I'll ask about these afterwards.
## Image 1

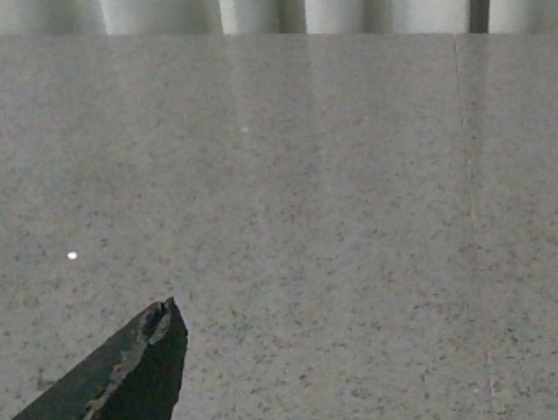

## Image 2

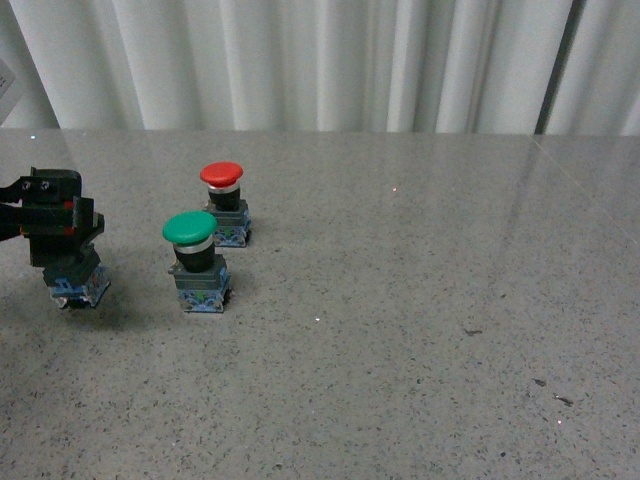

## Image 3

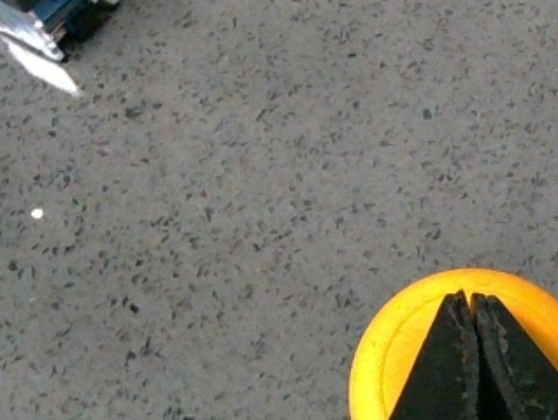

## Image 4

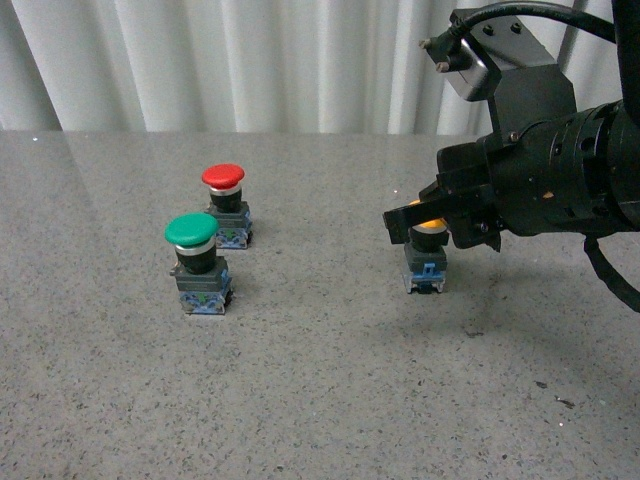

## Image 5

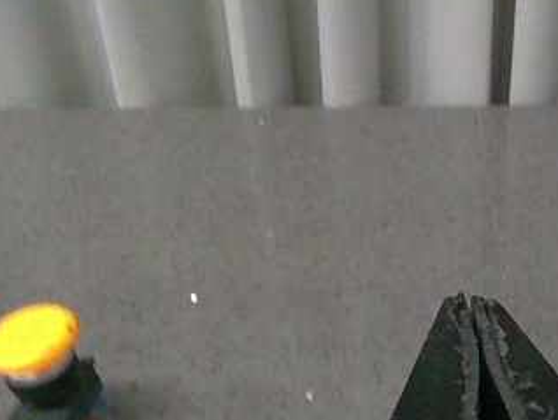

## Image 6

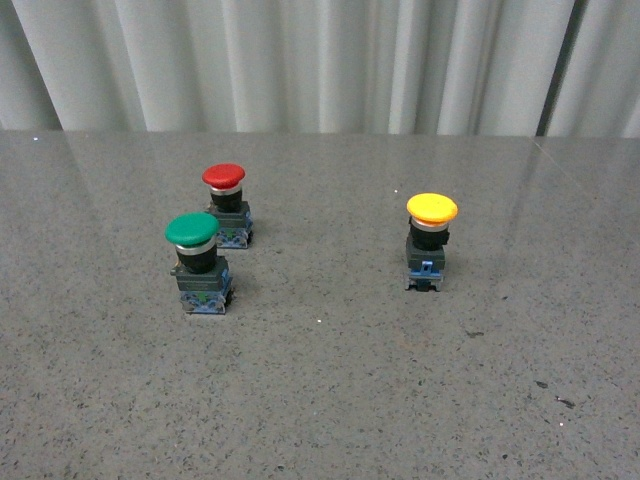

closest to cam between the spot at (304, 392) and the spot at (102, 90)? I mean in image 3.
the spot at (304, 392)
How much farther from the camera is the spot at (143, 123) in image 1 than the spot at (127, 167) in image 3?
12.3 in
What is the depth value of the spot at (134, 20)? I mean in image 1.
~27.4 in
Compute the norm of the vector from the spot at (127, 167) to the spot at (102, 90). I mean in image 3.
~1.2 in
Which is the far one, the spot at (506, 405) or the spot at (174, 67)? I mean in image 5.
the spot at (174, 67)
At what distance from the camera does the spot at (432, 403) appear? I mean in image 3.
~3.0 in
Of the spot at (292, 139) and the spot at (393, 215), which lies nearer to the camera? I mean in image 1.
the spot at (393, 215)
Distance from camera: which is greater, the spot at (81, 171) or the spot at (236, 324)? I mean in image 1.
the spot at (81, 171)
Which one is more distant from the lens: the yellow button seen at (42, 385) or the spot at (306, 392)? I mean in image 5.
the spot at (306, 392)
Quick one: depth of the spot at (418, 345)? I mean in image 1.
~12.4 in
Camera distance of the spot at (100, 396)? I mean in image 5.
~14.1 in
